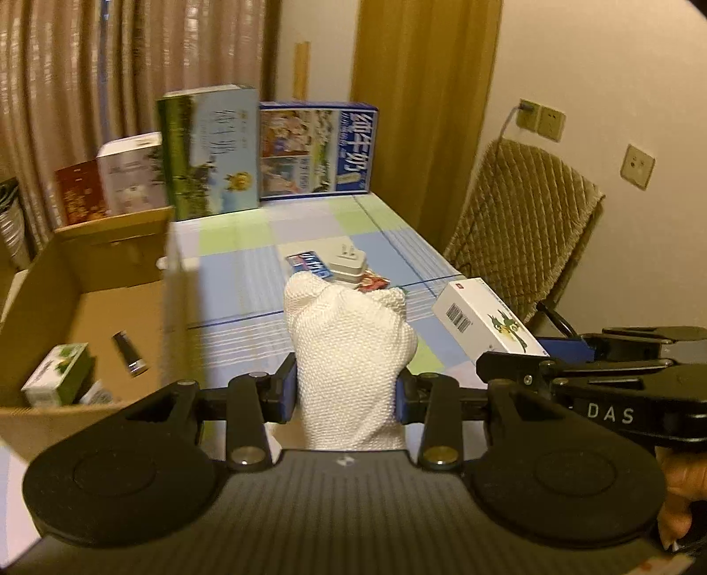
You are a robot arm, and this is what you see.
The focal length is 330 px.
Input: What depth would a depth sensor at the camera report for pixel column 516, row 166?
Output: 84.9 centimetres
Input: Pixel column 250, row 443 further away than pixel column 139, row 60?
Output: No
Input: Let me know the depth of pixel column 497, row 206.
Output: 93.5 centimetres
